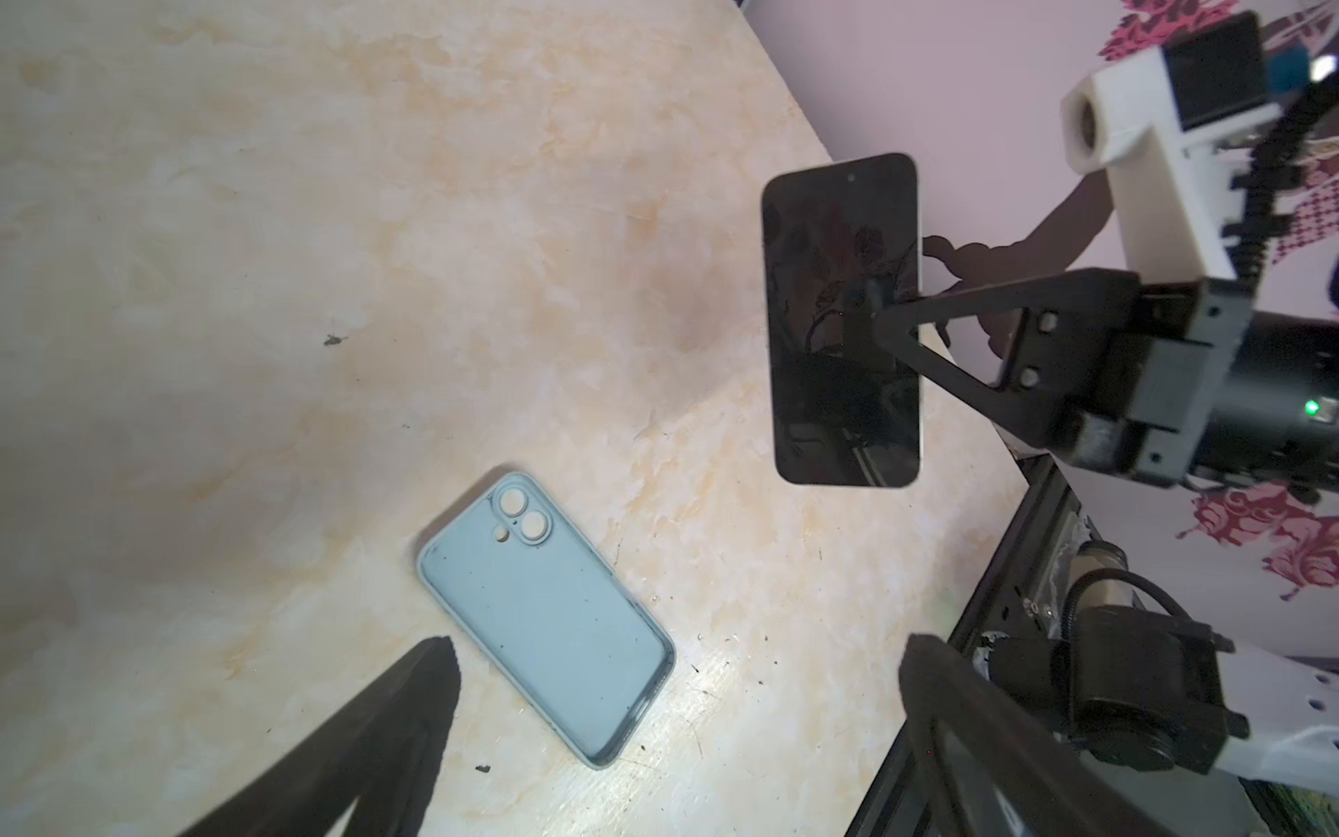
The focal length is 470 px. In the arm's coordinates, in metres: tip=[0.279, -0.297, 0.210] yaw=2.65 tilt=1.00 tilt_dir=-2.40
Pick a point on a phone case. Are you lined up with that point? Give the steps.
Phone case: at (537, 600)
Spot straight below the gripper: (505, 650)
Gap right in the picture ≈ 0.014 m
Gap up in the picture ≈ 0.025 m
Picture right, in the arm's axes = (cos(yaw), sin(yaw)) = (cos(2.65), sin(2.65)) = (-0.882, 0.472)
Picture up, in the arm's axes = (-sin(yaw), cos(yaw)) = (-0.472, -0.882)
Move = gap right × picture right + gap up × picture up = 0.014 × (-0.882, 0.472) + 0.025 × (-0.472, -0.882) = (-0.024, -0.015) m
Target = tip + move = (0.279, -0.297) + (-0.024, -0.015) = (0.255, -0.312) m
Distance to move = √((-0.024)² + (-0.015)²) = 0.028 m
Lined up (within 0.02 m)? 0.028 ≥ 0.02, so no
